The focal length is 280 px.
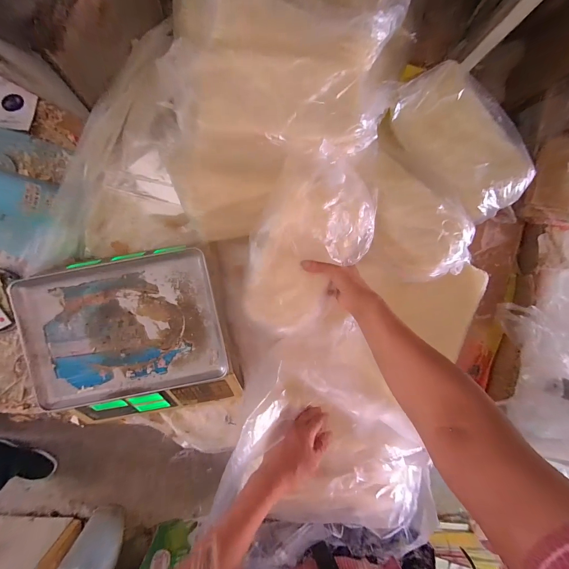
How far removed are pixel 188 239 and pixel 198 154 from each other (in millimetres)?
194

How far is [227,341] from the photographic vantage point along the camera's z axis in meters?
0.53

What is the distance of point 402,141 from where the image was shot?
0.52m

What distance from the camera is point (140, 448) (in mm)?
1147

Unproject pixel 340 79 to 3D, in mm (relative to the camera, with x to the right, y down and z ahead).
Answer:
(85, -309, 415)

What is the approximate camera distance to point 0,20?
15.61 inches

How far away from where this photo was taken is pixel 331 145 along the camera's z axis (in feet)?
1.40

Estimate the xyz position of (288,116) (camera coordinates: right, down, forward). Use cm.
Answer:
(0.6, -24.4, 40.0)

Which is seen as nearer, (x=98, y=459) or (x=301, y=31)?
(x=301, y=31)

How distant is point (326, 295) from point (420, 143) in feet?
1.10

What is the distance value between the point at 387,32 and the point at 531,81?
14.49 inches

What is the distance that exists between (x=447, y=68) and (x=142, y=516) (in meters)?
1.68

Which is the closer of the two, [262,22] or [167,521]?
[262,22]

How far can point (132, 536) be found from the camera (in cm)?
107.9

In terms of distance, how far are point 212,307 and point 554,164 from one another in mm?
734

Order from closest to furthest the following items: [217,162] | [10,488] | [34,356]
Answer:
[217,162] → [34,356] → [10,488]

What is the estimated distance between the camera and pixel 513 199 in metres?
0.50

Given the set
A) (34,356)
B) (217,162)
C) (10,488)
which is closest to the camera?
(217,162)

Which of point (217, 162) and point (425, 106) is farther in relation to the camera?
point (425, 106)

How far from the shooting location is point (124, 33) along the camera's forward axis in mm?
484

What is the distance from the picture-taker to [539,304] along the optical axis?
54.2 cm

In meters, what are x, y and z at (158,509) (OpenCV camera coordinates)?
(-0.506, 0.904, 1.105)

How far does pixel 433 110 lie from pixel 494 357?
0.52m
